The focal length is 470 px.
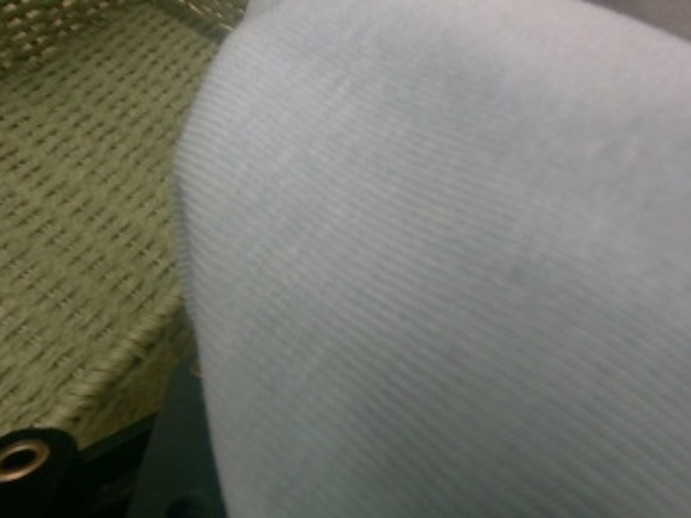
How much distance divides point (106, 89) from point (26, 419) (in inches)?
8.90

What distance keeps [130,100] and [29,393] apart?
0.672 feet

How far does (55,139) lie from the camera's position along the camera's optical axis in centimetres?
30.1

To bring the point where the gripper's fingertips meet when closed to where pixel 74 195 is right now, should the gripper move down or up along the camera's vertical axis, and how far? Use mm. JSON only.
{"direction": "up", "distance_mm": 45}

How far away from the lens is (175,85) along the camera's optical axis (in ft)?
1.114

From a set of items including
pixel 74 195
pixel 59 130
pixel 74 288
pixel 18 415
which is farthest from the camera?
pixel 59 130

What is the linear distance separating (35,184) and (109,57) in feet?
0.401

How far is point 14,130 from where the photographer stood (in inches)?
11.81

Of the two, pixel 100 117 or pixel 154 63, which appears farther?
pixel 154 63

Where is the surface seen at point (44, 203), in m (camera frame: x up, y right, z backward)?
(0.033, -0.180, -0.276)

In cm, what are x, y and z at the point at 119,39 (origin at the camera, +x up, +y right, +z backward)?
(16.8, -17.3, -35.4)

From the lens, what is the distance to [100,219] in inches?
10.90

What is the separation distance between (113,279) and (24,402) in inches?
2.88

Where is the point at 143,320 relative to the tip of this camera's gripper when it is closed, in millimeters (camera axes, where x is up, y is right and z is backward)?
(-11, -64, -19)

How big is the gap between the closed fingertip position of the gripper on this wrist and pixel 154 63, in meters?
0.319

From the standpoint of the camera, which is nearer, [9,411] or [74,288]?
[9,411]

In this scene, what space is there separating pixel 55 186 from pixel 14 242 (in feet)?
0.139

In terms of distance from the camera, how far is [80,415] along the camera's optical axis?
0.400ft

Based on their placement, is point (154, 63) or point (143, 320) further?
point (154, 63)

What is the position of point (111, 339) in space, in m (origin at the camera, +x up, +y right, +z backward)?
(-0.042, -0.122, -0.242)

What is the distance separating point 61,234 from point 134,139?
0.268 feet

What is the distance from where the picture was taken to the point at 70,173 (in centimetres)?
28.9

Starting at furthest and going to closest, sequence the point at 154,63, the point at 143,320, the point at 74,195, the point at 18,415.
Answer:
the point at 154,63
the point at 74,195
the point at 18,415
the point at 143,320

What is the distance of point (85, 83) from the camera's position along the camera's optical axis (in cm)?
32.9

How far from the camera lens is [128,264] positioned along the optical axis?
0.265m

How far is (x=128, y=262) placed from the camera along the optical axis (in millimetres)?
266
